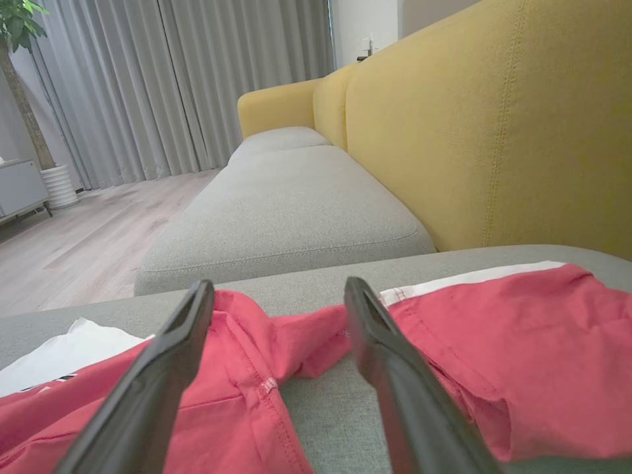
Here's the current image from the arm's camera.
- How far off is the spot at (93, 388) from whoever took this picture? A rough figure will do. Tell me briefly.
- Somewhere near 181 mm.
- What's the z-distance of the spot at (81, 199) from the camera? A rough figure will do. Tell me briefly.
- Approximately 3001 mm.
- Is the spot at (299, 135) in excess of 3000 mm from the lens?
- no
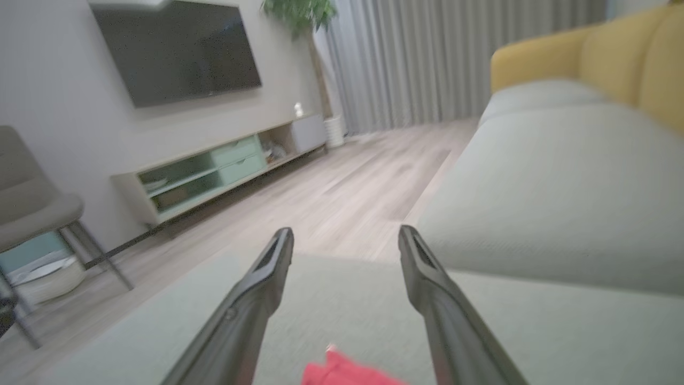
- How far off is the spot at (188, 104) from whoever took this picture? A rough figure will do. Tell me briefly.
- Somewhere near 2142 mm.
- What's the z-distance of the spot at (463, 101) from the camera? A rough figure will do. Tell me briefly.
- Approximately 3105 mm.
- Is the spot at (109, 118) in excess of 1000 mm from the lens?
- yes
